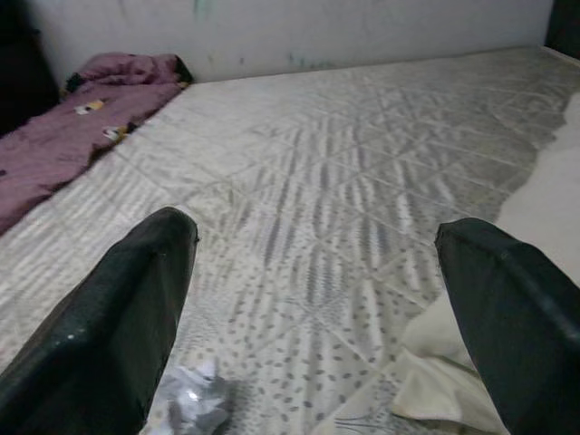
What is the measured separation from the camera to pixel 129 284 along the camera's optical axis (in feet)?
0.210

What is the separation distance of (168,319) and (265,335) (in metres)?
0.340

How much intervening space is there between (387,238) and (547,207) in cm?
21.2

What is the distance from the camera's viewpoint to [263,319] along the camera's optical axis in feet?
1.388

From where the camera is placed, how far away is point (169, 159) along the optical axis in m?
0.844

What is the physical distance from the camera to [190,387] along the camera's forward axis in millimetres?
322

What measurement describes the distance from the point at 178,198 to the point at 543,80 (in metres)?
0.929

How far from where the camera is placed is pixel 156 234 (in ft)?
0.260

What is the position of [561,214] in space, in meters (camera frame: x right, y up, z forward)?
(0.227, 0.001, 0.306)

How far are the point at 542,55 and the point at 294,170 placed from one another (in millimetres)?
890

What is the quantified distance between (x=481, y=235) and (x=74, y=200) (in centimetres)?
82.1

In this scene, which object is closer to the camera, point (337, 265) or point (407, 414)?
point (407, 414)

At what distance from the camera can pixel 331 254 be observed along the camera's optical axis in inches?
19.63

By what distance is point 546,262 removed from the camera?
0.071 m

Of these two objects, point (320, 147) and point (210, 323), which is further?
point (320, 147)

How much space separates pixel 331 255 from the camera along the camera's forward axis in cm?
49.7

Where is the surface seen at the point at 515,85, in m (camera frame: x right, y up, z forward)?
(0.568, 0.327, 0.921)

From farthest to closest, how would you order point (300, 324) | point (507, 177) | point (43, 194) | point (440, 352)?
point (43, 194), point (507, 177), point (300, 324), point (440, 352)

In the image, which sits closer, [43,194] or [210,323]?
[210,323]

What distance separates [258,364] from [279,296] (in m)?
0.093

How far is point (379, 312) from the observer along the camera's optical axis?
41.0cm

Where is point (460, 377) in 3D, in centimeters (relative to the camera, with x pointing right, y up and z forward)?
(13.8, -13.0, 29.5)

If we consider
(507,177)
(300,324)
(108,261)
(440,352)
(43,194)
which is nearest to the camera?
(108,261)
